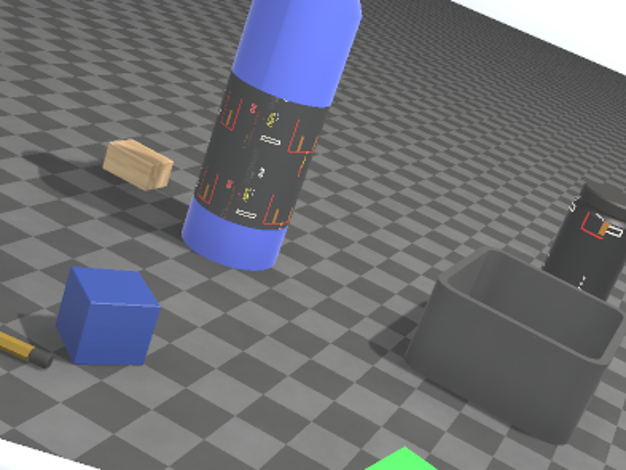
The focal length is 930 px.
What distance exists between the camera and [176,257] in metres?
0.797

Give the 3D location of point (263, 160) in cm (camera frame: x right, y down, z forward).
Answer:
(-4.0, -6.2, 78.0)

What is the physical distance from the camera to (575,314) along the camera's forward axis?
32.78 inches

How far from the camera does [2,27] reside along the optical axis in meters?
1.261

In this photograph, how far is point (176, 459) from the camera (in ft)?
1.787

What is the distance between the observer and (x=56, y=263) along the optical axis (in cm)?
71.8

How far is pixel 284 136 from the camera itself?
774mm

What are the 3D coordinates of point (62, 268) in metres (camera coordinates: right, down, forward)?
(-0.186, 0.025, 0.714)

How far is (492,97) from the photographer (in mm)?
2155

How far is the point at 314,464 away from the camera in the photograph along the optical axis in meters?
0.584

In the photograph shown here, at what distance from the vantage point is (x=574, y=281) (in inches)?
36.06

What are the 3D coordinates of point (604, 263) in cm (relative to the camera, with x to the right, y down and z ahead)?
(28.9, 2.8, 90.5)
